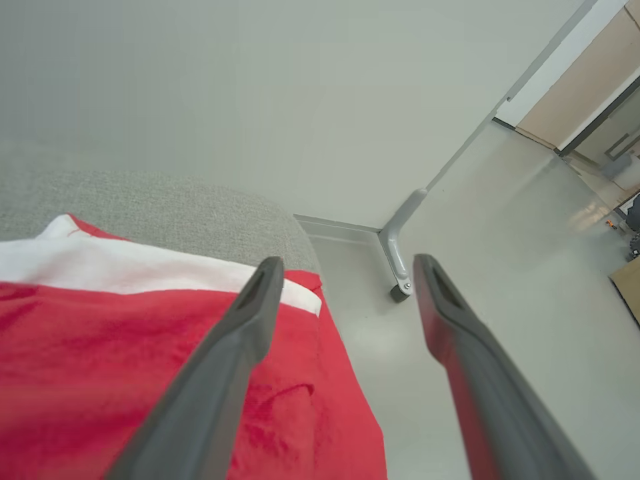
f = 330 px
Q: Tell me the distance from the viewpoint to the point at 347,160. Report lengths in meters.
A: 0.696 meters.
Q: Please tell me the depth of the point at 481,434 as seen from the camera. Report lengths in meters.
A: 0.060 meters.
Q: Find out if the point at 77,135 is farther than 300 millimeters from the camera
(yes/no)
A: Yes.
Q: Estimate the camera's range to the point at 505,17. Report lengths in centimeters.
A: 52.9 centimeters.
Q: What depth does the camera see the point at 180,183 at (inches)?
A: 12.1 inches.
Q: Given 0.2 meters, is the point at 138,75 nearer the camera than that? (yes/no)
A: No.
